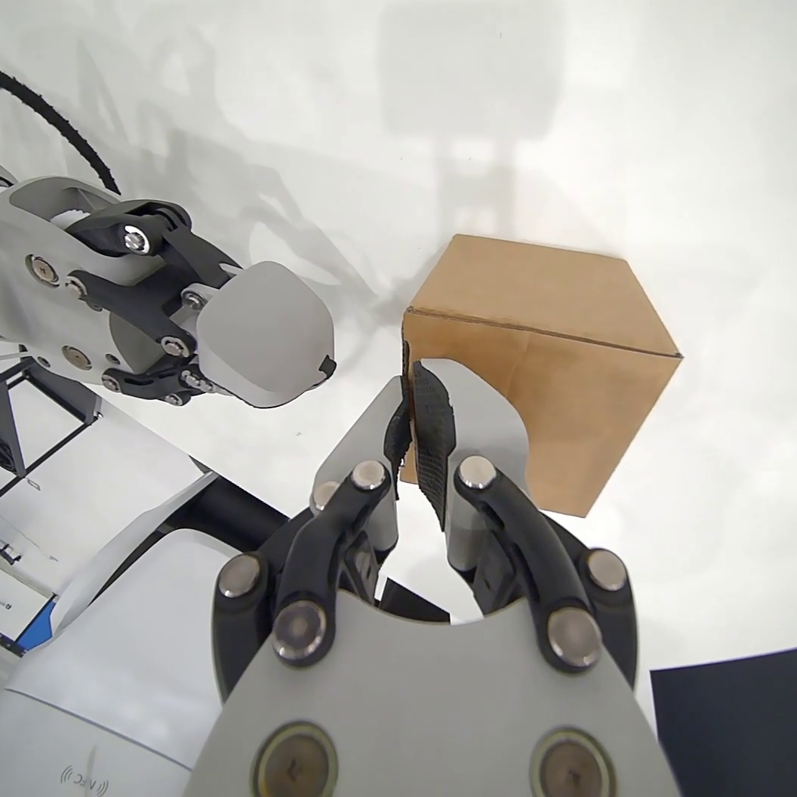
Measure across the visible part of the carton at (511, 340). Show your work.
True span ≈ 9.1 cm
Edges: (422, 285), (643, 421)
Apparent span = sqrt((643 - 422)^2 + (421 - 285)^2) = 259 px
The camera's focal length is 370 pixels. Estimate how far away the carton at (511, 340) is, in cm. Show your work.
Depth = focal length * true span / apparent span = 370 * 9.1 / 259 = 13.0 cm
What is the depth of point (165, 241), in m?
0.120
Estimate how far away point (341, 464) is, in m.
0.095
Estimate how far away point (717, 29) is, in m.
0.105
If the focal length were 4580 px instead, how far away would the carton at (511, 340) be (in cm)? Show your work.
Depth = focal length * true span / apparent span = 4580 * 9.1 / 259 = 160.9 cm
